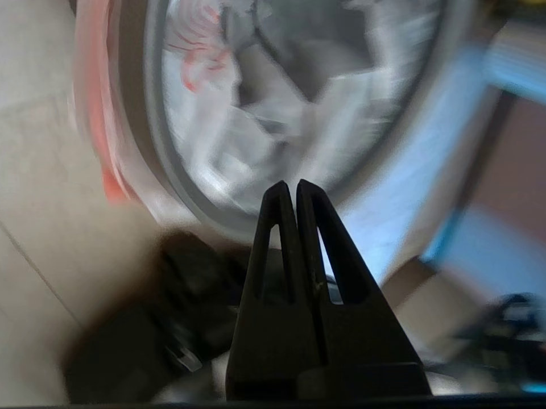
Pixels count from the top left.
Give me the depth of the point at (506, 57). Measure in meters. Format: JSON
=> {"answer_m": 0.671}
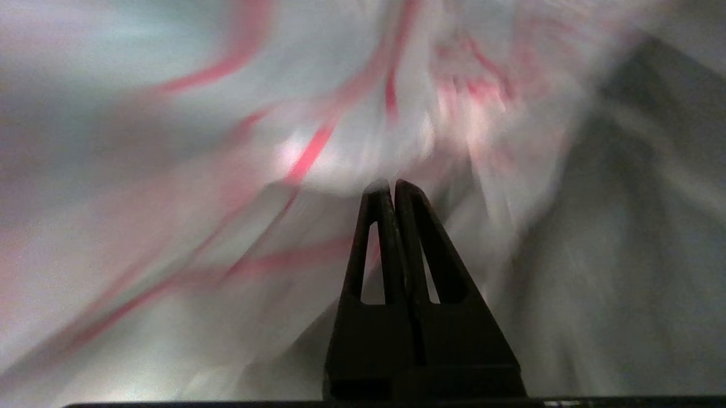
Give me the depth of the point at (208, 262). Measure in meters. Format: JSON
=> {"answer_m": 0.124}
